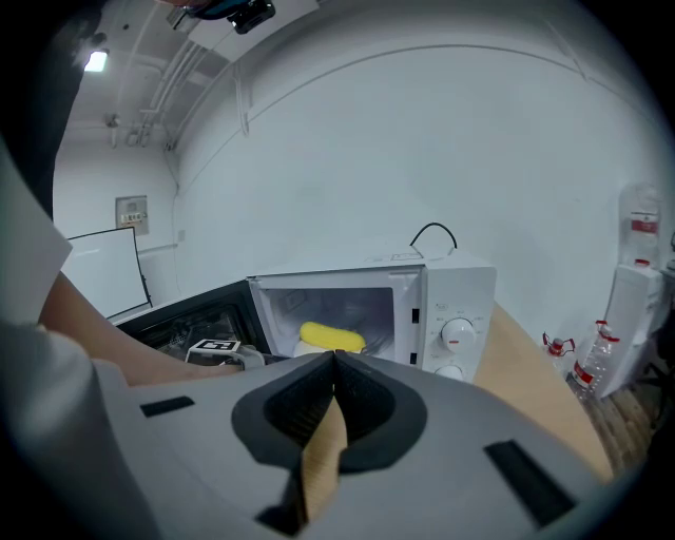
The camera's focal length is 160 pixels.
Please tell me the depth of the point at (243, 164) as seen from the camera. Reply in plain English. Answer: That's 91.9 centimeters.
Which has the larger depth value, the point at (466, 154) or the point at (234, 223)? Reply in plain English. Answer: My answer is the point at (234, 223).
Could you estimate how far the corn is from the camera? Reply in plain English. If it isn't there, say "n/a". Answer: Close to 32.1 centimeters.
